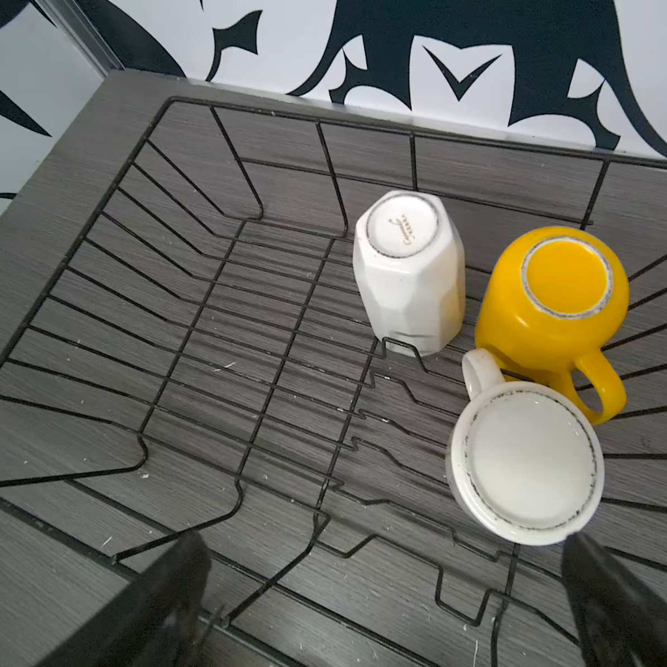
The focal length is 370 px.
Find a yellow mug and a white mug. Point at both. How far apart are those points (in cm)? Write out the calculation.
Yellow mug: pixel (556, 297), depth ≈ 21.6 cm
White mug: pixel (523, 446), depth ≈ 20.7 cm
Offset in the image plane ≈ 8.1 cm
Depth offset = 21.6 - 20.7 = 0.9 cm
Straight-line distance = √(offset in the image plane² + depth offset²) = √(8.1² + 0.9²) = 8.1 cm
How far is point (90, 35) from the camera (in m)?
0.581
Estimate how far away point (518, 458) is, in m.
0.205
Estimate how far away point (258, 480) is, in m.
0.332
